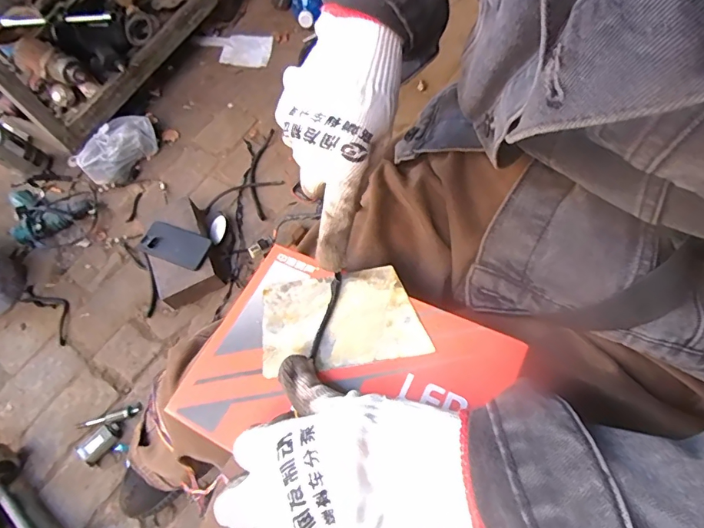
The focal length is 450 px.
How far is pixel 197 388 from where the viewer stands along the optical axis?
0.323 meters

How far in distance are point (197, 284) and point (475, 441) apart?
78.2 centimetres

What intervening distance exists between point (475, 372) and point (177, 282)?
72.2 centimetres

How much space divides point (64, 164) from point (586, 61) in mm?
1272

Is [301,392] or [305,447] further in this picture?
[301,392]

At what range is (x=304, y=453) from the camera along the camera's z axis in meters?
0.238

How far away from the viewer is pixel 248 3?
4.429ft

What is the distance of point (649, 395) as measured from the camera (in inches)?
12.68

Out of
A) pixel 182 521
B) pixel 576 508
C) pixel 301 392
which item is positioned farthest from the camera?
pixel 182 521

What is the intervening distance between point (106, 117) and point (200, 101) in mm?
234

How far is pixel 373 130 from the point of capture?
308mm

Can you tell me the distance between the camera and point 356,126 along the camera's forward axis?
29.9cm

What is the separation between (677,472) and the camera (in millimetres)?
182

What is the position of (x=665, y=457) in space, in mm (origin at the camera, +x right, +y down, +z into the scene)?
(131, 81, 189)

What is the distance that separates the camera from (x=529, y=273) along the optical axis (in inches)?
13.44

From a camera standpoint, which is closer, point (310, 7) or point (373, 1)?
point (373, 1)

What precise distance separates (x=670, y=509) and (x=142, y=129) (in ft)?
3.888

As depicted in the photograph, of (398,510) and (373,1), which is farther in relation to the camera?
(373,1)

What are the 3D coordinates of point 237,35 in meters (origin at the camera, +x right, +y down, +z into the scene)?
(-0.328, -0.656, 1.297)

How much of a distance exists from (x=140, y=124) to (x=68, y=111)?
0.147 metres

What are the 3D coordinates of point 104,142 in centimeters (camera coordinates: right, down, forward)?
(-56.4, -27.7, 102.7)

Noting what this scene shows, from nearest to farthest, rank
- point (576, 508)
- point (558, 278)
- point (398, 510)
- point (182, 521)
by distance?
point (576, 508) → point (398, 510) → point (558, 278) → point (182, 521)

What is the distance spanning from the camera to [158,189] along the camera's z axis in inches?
41.75
